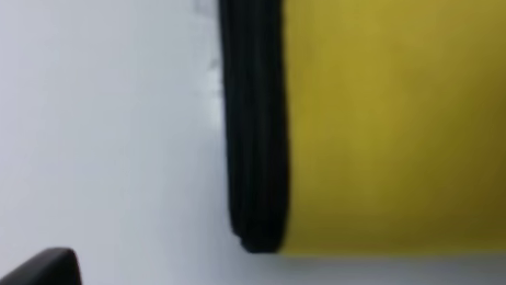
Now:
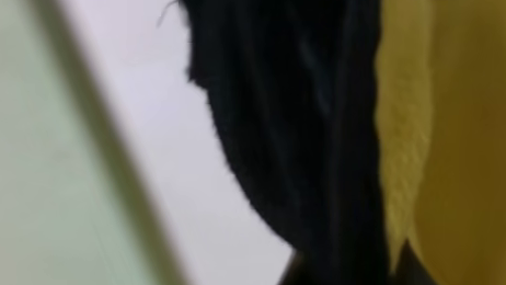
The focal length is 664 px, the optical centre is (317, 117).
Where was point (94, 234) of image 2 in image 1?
out of view
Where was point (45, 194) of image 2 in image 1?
out of view
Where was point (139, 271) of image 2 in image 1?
out of view
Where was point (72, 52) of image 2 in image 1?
out of view
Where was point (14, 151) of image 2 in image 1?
out of view
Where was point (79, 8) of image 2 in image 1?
out of view
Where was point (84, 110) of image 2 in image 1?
out of view
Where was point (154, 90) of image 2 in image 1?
out of view
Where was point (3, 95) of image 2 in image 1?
out of view
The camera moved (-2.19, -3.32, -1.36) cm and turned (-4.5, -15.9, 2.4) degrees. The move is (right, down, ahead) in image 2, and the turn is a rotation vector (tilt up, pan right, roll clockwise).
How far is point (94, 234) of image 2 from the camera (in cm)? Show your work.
In image 1: out of view, so can't triangulate
Depth ~ 25.8 cm
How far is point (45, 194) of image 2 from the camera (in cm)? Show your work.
In image 1: out of view, so can't triangulate
Depth ~ 25.5 cm
